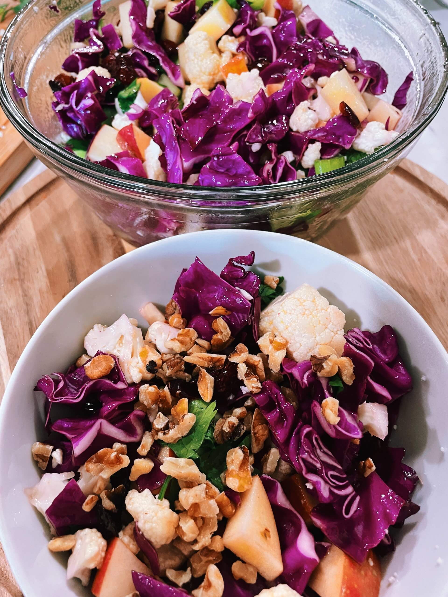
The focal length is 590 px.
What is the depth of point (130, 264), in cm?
20.3
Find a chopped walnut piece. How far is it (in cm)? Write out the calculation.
Pixel: (238, 469)
Opposite edges: (238, 447), (239, 491)
Size in pixels = √((239 - 238)² + (491 - 447)²) = 44 px
Actual size ≈ 1.3 cm
Distance = focal length · actual size / size in pixels = 590 · 1.3 / 44 = 17.4 cm
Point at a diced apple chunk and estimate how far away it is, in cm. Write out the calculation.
Pixel: (255, 532)
Opposite edges: (252, 477), (266, 579)
Size in pixels = √((266 - 252)² + (579 - 477)²) = 103 px
Actual size ≈ 2.8 cm
Distance = focal length · actual size / size in pixels = 590 · 2.8 / 103 = 16.0 cm
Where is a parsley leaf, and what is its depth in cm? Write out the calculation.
Pixel: (196, 430)
Opposite edges: (183, 457), (210, 402)
Size in pixels = √((210 - 183)² + (457 - 402)²) = 61 px
Actual size ≈ 1.9 cm
Distance = focal length · actual size / size in pixels = 590 · 1.9 / 61 = 18.4 cm
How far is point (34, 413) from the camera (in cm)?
18.5
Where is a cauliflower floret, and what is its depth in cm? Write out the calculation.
Pixel: (304, 322)
Opposite edges: (264, 310), (343, 334)
Size in pixels = √((343 - 264)² + (334 - 310)²) = 83 px
Actual size ≈ 2.7 cm
Distance = focal length · actual size / size in pixels = 590 · 2.7 / 83 = 19.2 cm
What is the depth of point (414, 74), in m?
0.27
